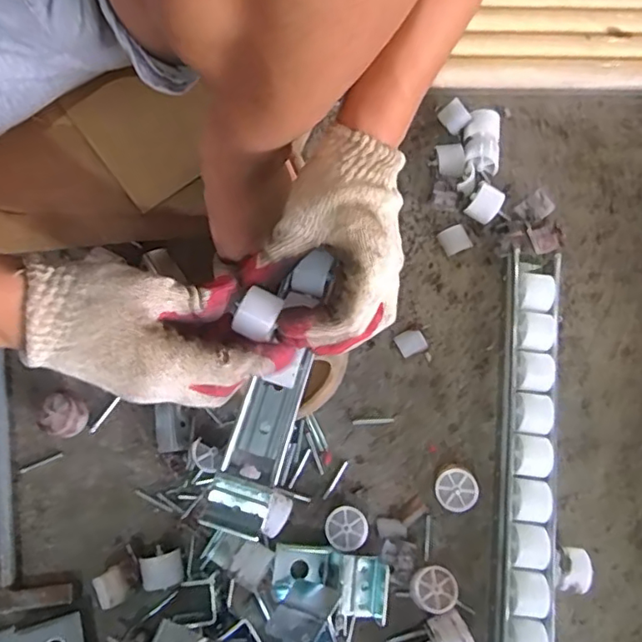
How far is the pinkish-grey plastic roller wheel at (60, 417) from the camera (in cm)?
48.7
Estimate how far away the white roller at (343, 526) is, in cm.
47.3
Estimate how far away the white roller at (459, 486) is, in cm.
48.1
